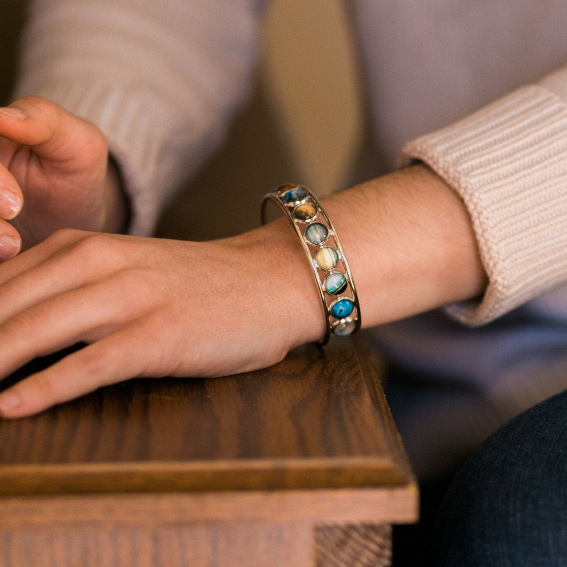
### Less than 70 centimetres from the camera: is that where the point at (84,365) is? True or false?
True.

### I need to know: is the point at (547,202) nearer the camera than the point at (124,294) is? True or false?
False.

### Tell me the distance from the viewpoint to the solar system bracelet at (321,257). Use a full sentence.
From the look of it, the solar system bracelet at (321,257) is 35.4 centimetres from the camera.

